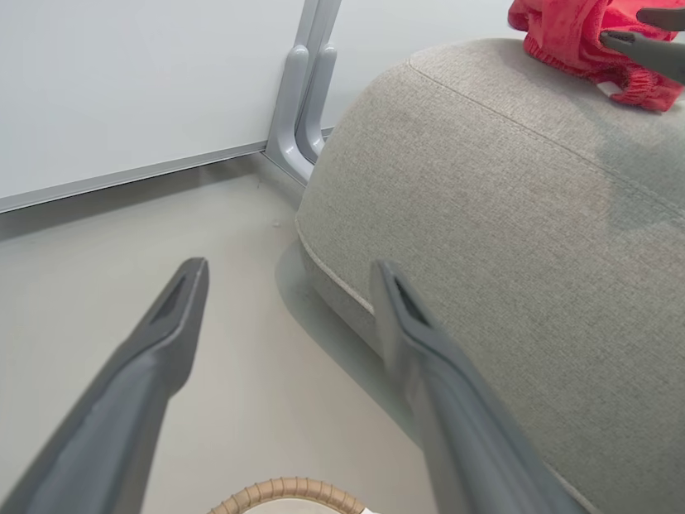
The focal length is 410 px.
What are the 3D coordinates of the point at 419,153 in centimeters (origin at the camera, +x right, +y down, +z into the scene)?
(6.3, -8.7, 34.9)

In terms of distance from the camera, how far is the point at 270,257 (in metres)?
0.59

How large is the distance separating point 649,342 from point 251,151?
57.0 centimetres

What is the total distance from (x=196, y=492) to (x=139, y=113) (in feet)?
1.40

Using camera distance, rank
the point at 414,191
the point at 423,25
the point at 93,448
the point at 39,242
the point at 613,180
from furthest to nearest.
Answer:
the point at 423,25, the point at 39,242, the point at 414,191, the point at 613,180, the point at 93,448

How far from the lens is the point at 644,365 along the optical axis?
0.30 metres

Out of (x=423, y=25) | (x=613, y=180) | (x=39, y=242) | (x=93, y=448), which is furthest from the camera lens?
(x=423, y=25)

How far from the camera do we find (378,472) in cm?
43.0

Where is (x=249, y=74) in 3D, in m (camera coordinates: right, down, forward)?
(-0.133, -0.264, 0.564)

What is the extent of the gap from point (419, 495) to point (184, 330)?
43.4cm

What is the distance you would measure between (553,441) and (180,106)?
1.781 feet

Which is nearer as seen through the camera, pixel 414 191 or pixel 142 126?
pixel 414 191

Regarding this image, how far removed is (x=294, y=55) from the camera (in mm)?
593

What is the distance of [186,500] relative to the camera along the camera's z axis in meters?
0.34

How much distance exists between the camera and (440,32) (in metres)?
0.88

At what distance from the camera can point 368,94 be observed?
0.39m

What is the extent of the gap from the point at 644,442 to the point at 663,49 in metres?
0.27

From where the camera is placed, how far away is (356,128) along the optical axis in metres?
0.39

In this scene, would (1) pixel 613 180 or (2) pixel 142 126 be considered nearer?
(1) pixel 613 180

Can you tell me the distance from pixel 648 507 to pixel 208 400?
0.38 meters

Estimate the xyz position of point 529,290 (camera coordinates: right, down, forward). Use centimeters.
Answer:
(13.8, 2.5, 32.5)

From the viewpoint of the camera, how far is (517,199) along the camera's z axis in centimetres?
31.8

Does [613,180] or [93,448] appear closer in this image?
[93,448]
